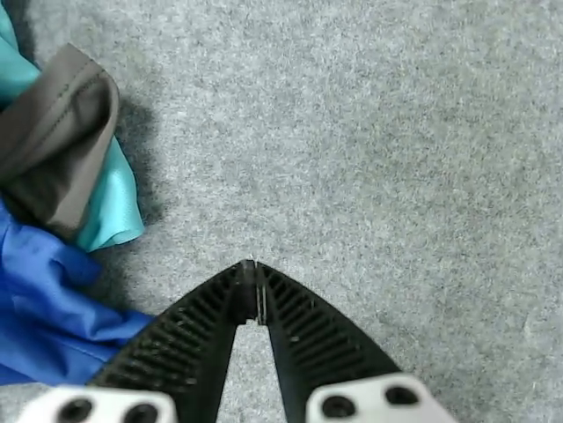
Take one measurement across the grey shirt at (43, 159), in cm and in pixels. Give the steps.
Physical size ≈ 8.1 cm
Endpoints: (23, 219), (82, 52)
Size in pixels = √((82 − 23)² + (219 − 52)²) = 177 px
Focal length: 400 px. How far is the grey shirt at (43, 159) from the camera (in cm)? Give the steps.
Distance = focal length × physical size / size in pixels = 400 × 8.1 / 177 = 18.3 cm
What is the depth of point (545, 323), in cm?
21.5
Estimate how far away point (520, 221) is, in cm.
21.4
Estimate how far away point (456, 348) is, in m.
0.216
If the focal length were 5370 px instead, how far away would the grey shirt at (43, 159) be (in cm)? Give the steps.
Distance = focal length × physical size / size in pixels = 5370 × 8.1 / 177 = 245.7 cm
